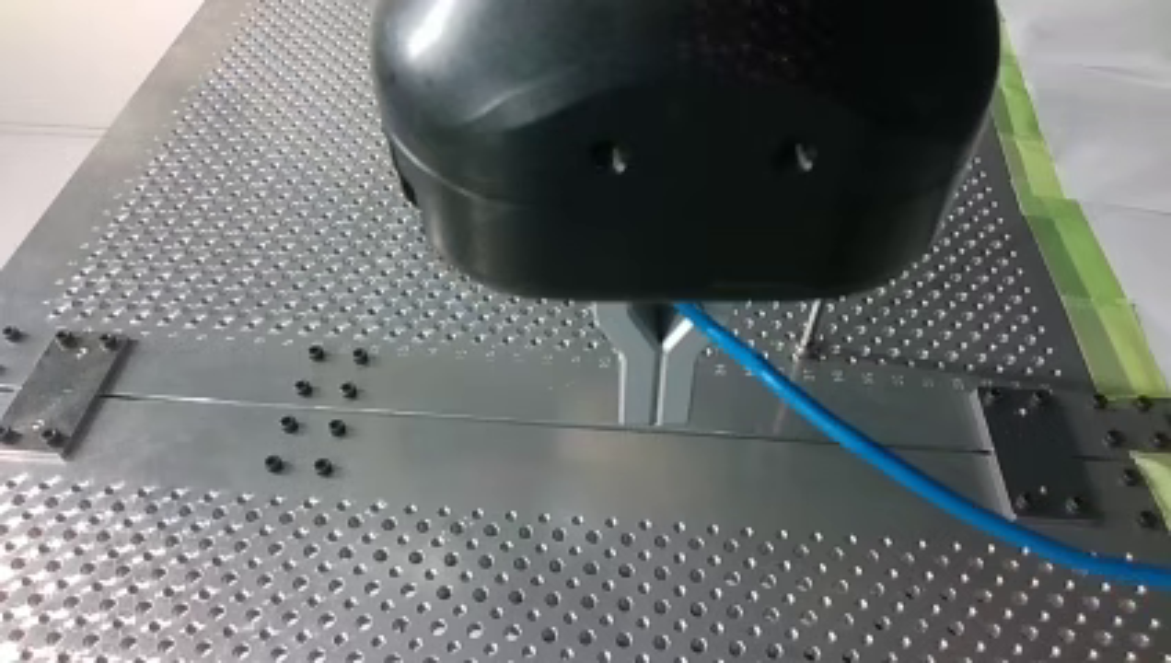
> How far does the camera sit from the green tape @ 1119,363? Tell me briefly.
The estimated depth of the green tape @ 1119,363 from the camera is 58.6 centimeters.
